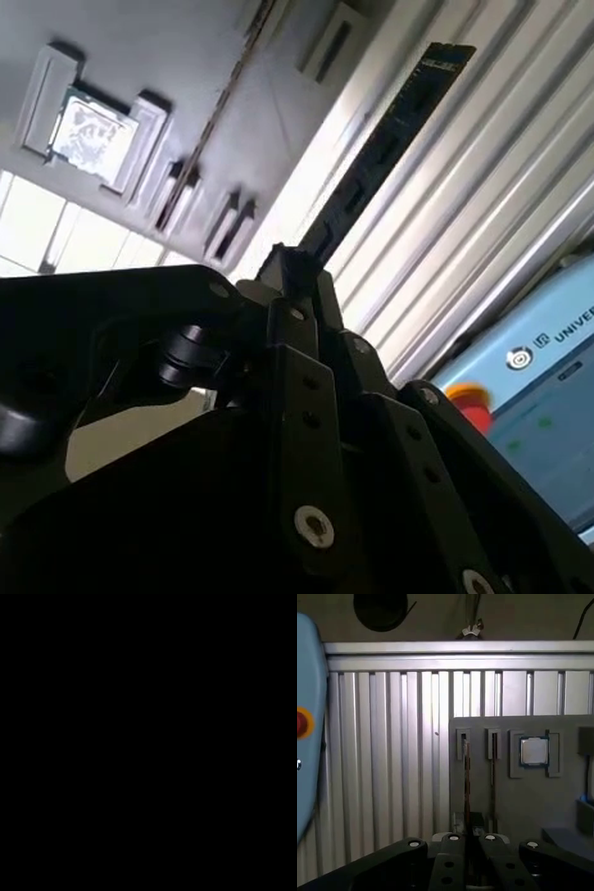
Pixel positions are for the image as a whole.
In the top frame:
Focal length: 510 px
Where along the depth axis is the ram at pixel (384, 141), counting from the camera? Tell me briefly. It's about 14.8 cm away.
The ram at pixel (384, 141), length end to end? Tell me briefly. I'd say 7.1 cm.
